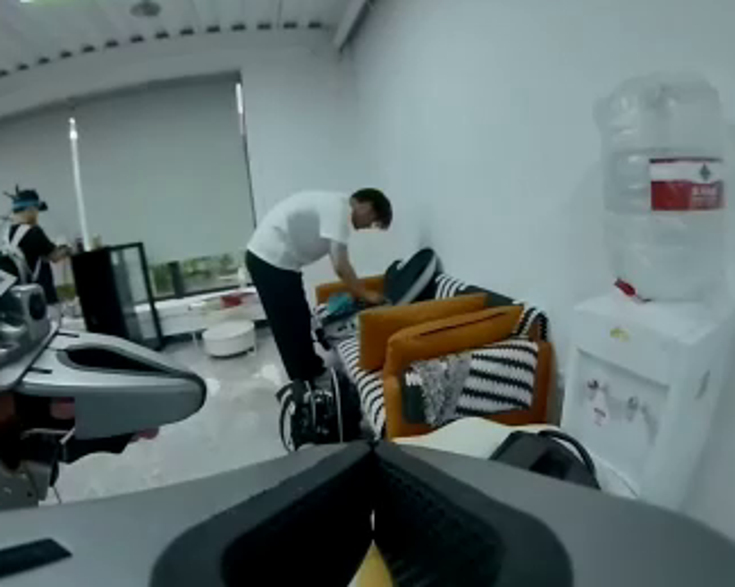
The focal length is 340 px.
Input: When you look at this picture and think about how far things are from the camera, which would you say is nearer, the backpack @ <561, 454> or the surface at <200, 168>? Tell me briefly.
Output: the backpack @ <561, 454>
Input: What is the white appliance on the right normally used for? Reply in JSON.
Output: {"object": "water dispenser", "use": "dispensing drinking water"}
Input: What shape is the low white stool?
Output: Round, like a short cylinder
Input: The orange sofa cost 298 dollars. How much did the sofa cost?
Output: The sofa cost 298 dollars.
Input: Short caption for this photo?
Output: Man bending over a striped sofa
